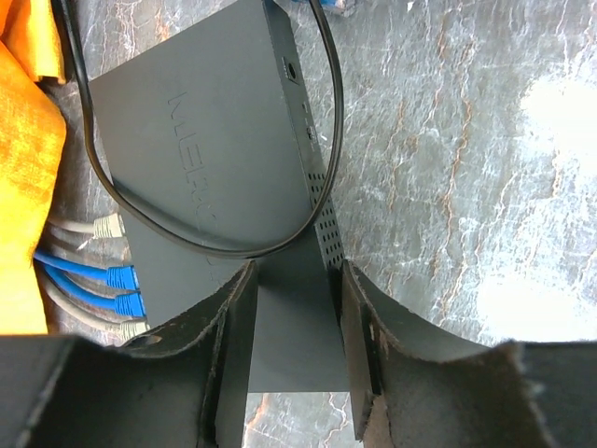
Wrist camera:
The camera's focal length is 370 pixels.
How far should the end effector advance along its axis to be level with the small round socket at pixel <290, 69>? 6.3 centimetres
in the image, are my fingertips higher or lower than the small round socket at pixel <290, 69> lower
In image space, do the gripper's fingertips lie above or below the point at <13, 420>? above
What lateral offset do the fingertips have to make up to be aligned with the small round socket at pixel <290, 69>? left 0.4 centimetres
